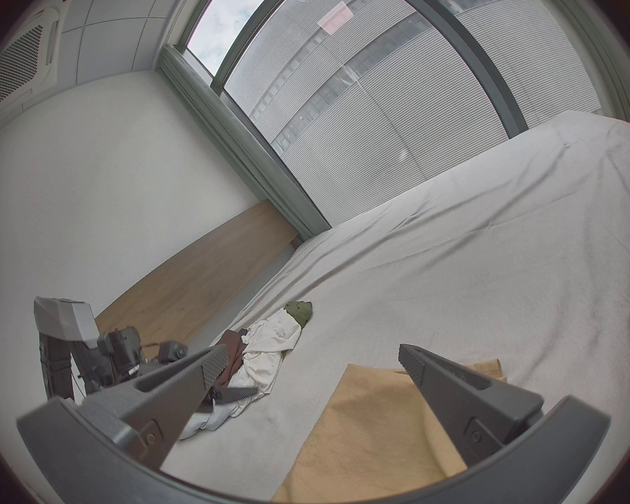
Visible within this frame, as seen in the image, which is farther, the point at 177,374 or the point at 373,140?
the point at 373,140

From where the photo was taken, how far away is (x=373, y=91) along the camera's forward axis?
2.730ft

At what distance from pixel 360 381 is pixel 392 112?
1.21 metres

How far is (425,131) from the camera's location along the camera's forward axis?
2.703 ft

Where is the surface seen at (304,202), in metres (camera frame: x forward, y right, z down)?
(1.342, -0.075, -0.364)

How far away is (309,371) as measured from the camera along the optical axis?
1.068 ft

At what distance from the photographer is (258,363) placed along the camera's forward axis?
1.262 feet

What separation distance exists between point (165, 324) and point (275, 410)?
0.80 m

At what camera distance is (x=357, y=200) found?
125.1 centimetres

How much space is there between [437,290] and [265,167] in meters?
1.30

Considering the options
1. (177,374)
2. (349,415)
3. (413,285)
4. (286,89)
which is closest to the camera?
(177,374)

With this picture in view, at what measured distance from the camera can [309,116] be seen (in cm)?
108.4

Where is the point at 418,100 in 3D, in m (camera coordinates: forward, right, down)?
(0.750, 0.563, -0.818)

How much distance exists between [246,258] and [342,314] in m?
0.89

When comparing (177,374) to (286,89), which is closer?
(177,374)

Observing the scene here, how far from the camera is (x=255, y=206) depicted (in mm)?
1349

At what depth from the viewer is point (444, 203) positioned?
0.52m

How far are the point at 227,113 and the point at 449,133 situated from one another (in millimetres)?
1482

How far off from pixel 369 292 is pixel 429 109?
3.424 ft

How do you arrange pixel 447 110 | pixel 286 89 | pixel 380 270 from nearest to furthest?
pixel 380 270 < pixel 447 110 < pixel 286 89

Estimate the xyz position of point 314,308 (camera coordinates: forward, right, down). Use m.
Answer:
(0.522, -0.001, 0.162)

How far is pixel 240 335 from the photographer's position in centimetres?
61.6

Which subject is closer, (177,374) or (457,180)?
(177,374)
